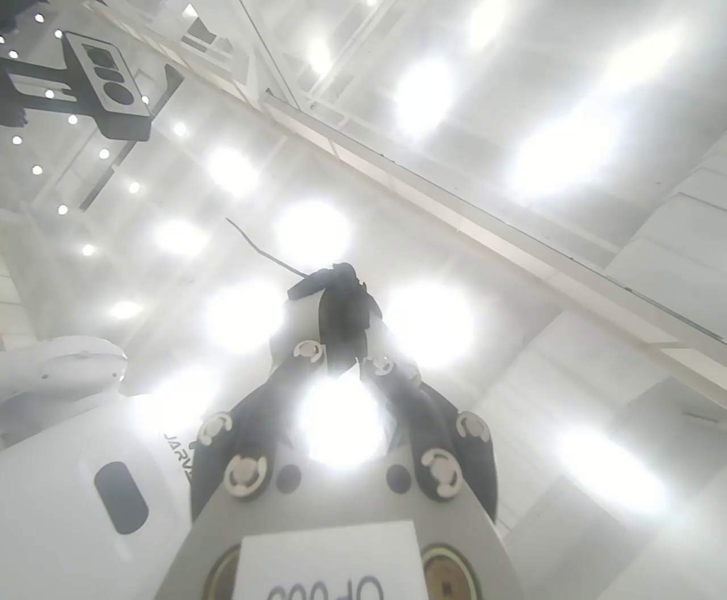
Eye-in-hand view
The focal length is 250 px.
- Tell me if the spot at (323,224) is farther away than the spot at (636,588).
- yes
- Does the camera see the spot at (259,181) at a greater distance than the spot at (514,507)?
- yes
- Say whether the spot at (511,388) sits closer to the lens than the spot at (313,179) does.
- yes
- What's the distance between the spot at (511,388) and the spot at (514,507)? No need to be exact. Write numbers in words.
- one hundred sixty-six centimetres
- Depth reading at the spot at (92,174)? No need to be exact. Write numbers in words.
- four hundred fifty-one centimetres
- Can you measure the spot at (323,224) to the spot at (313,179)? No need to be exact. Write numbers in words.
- eighty-seven centimetres
